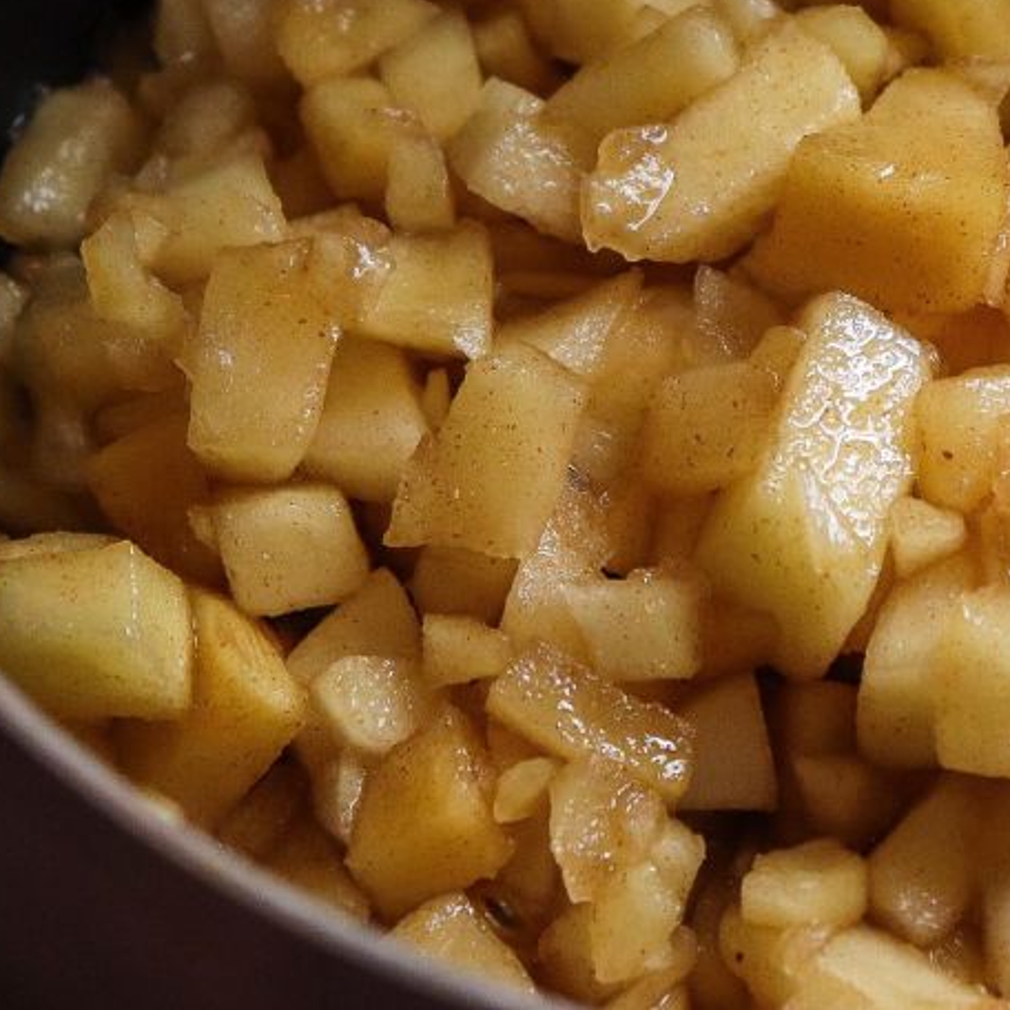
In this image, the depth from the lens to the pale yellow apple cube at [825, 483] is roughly 23 cm.
